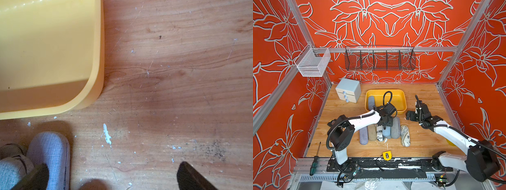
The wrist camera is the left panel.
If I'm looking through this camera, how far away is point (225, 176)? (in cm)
17.3 cm.

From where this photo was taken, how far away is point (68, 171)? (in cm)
19.2 cm.

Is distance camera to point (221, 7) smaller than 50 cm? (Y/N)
Y.

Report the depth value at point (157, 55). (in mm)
215 mm.

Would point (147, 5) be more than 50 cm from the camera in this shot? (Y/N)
N.

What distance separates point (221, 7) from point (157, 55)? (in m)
0.115 m.

